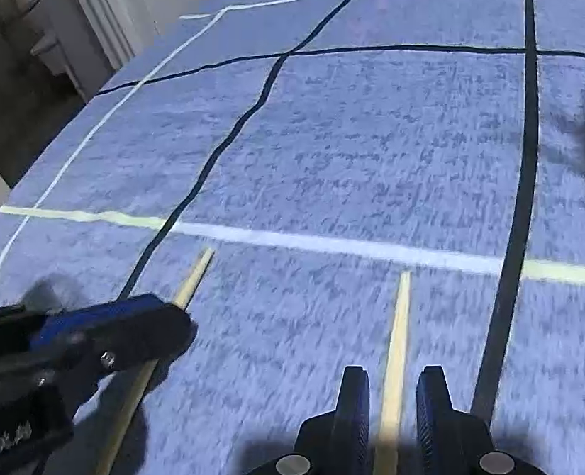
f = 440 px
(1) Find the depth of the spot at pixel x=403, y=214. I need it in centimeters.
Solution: It's roughly 16.8 cm from the lens.
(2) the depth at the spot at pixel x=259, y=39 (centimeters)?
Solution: I'd say 34.7 cm.
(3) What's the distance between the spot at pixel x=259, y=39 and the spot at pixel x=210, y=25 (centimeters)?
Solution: Best guess: 11.9 cm.
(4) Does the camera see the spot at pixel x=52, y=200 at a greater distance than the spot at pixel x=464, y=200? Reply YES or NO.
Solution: YES
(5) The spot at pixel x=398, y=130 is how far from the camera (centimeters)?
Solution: 20.4 cm or so.
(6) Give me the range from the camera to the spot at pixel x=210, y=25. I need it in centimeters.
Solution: It's about 42.9 cm away.
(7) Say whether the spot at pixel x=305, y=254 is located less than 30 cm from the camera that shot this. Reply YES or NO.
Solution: YES
